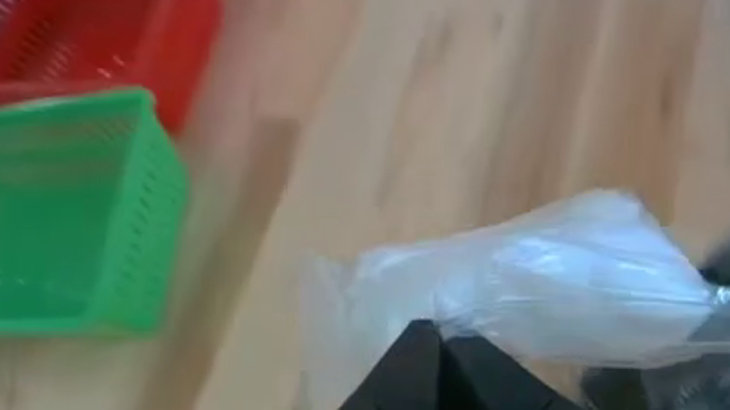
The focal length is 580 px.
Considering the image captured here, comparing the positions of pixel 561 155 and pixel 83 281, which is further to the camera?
pixel 83 281

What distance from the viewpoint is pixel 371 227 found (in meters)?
0.271

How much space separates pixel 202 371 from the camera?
0.262m

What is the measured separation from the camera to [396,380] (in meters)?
0.076

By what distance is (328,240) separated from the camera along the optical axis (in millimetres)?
275

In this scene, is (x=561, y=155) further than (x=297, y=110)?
No

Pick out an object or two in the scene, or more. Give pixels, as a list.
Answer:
- clear bag (567, 285)

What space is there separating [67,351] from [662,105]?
0.306m

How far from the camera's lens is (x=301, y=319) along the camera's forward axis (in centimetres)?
26.0

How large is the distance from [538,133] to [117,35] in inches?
11.03

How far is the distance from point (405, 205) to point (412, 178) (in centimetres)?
1.4

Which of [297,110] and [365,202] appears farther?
[297,110]

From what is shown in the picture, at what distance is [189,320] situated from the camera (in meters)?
0.276

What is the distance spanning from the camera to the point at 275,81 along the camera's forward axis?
331 mm

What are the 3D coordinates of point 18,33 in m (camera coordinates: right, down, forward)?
(-0.219, -0.108, 0.383)

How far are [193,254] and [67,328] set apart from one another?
0.078 m

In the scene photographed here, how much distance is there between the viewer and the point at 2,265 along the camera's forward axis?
1.065 ft

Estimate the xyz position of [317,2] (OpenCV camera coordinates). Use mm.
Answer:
(-28, -119, 351)
